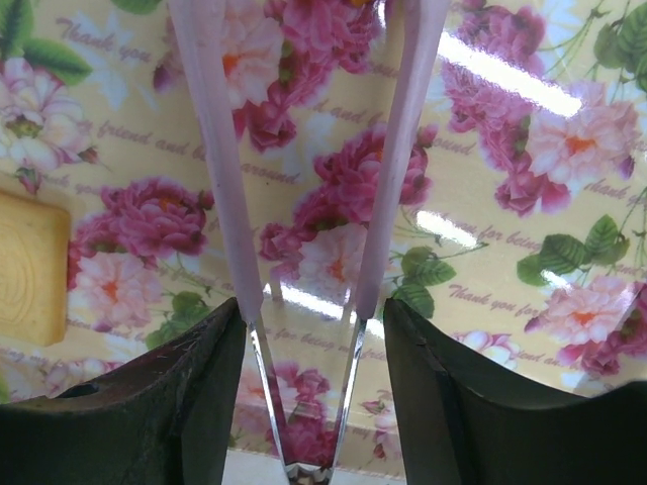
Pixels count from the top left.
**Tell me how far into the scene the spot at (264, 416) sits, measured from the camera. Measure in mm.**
Somewhere near 180 mm.

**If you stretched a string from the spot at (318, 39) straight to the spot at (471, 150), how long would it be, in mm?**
~55 mm

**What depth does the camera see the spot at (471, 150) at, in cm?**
Somewhere near 13.1 cm.

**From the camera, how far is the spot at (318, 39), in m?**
0.119 m from the camera.

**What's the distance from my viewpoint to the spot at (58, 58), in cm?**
The camera is 12.3 cm from the spot at (58, 58).

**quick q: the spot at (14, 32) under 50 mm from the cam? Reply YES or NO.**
NO

